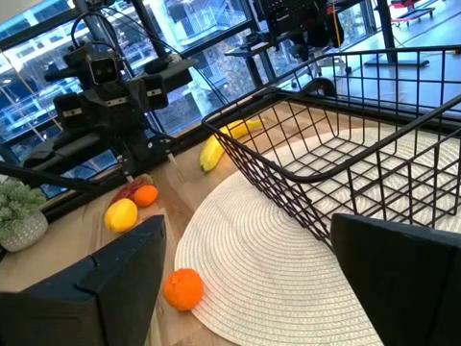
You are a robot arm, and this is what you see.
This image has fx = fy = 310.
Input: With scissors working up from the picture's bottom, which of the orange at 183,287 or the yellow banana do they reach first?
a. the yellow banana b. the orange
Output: b
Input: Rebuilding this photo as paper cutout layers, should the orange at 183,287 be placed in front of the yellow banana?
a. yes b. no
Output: a
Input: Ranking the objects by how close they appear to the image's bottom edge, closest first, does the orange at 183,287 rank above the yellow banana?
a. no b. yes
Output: b
